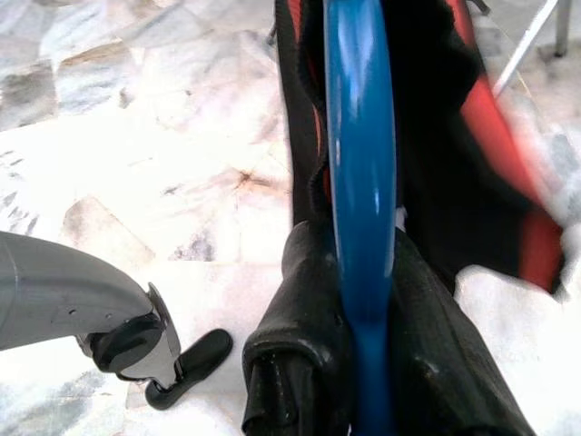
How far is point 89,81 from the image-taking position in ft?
4.15

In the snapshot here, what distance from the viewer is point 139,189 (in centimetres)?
97.5

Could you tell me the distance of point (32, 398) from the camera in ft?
2.35

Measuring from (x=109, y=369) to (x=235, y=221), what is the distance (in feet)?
1.75

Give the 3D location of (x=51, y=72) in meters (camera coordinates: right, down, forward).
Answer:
(-0.880, -0.508, 1.326)

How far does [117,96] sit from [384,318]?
4.413 ft

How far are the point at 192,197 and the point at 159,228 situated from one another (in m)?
0.11

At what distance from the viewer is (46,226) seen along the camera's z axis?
3.089 ft

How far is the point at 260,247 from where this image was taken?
0.84m

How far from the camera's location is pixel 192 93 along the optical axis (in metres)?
1.17

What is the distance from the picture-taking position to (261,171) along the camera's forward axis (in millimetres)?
957

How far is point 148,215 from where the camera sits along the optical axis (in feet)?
3.03

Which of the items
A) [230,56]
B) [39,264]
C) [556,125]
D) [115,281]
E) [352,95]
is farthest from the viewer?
[230,56]

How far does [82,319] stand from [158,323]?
96 mm

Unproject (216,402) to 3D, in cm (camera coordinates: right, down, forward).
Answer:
(-14.6, 37.3, 70.3)

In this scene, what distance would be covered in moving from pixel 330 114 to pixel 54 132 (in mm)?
1342

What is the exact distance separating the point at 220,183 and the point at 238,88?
374mm

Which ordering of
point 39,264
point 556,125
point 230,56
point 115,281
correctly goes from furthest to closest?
point 230,56 > point 556,125 > point 115,281 > point 39,264

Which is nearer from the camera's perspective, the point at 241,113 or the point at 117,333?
the point at 117,333

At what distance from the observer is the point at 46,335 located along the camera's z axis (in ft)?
0.97

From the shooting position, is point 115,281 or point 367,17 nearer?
point 367,17

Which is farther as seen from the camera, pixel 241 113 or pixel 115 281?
pixel 241 113

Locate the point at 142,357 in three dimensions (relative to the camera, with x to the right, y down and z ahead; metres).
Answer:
(-0.167, 0.163, 0.403)
